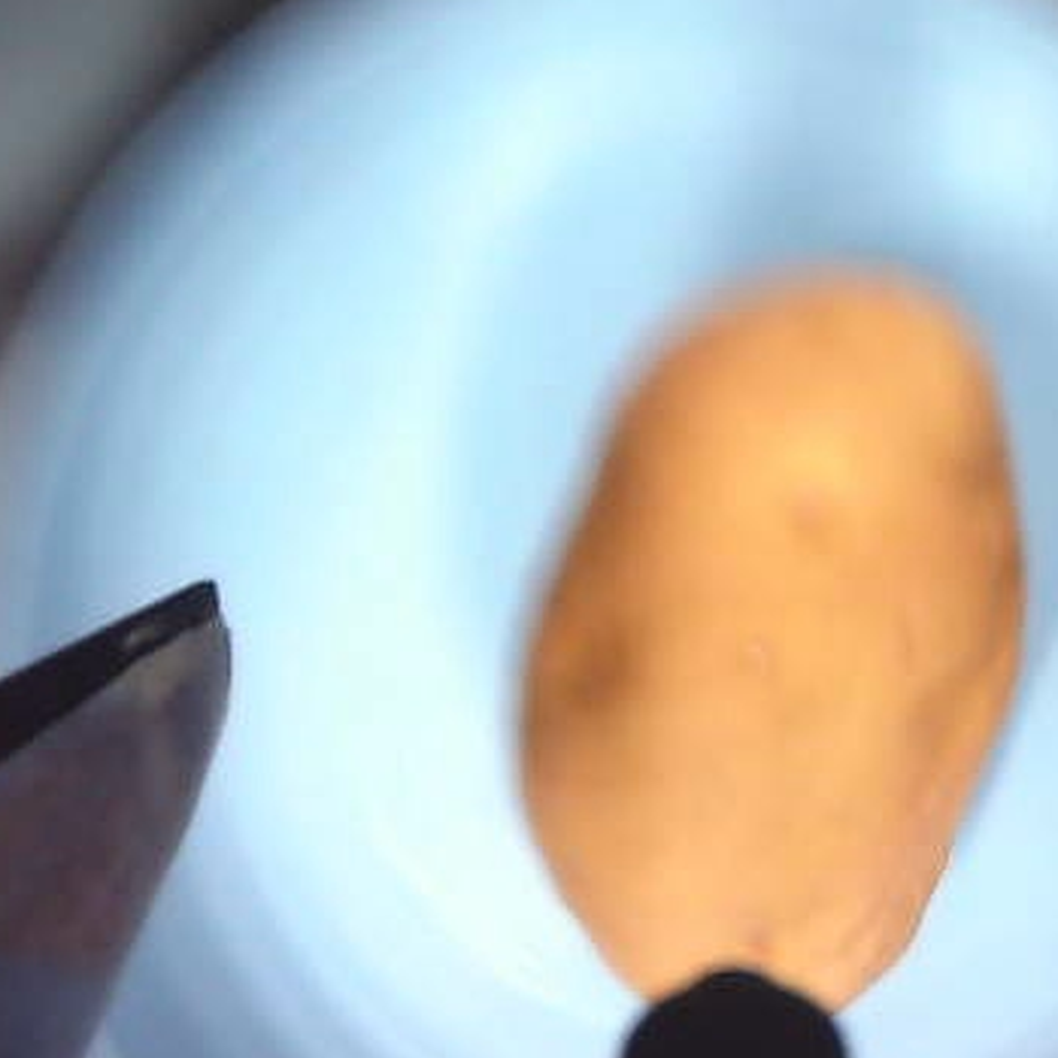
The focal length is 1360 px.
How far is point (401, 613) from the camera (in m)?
0.216
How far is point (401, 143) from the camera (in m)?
0.218
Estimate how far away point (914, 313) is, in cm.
17.4
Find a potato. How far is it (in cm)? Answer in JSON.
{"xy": [777, 635], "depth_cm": 15.7}
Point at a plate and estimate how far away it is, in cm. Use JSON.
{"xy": [322, 392], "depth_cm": 22.0}
